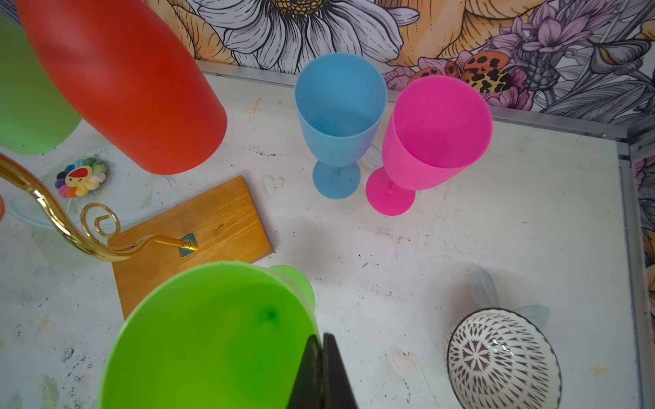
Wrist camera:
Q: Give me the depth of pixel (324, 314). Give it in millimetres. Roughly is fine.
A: 316 mm.
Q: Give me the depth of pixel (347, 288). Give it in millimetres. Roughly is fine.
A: 322 mm.
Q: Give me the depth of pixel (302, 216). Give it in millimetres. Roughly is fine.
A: 350 mm.
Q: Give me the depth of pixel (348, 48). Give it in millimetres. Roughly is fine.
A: 363 mm.
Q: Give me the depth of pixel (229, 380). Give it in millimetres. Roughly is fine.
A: 129 mm.
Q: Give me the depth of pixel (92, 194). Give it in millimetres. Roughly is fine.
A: 374 mm.
